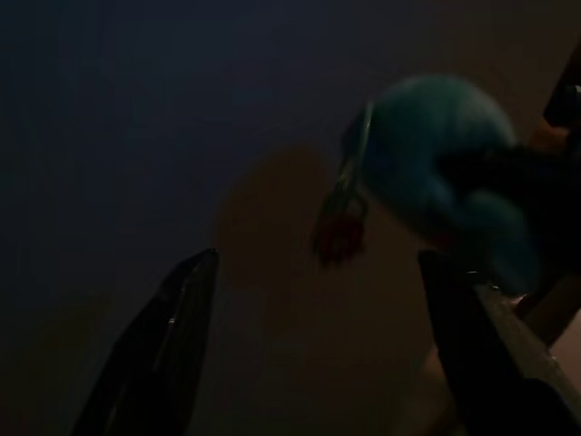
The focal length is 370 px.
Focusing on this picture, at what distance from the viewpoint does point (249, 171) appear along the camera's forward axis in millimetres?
243

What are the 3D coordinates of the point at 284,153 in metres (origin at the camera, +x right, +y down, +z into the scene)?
(-0.006, -0.043, 0.247)

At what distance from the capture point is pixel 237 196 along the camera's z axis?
0.809 feet

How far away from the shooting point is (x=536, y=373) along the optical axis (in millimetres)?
64

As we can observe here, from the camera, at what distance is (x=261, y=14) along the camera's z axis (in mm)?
202

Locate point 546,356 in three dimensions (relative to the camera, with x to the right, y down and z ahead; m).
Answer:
(0.045, 0.025, 0.066)

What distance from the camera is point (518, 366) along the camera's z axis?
65 mm

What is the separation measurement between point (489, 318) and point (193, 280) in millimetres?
66

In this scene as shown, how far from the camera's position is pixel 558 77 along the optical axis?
335 millimetres

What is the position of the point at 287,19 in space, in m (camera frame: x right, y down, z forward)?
(-0.004, -0.112, 0.209)

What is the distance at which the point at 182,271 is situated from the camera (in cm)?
9.3

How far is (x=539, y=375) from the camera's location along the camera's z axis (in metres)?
0.063

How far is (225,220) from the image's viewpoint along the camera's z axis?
0.251 metres
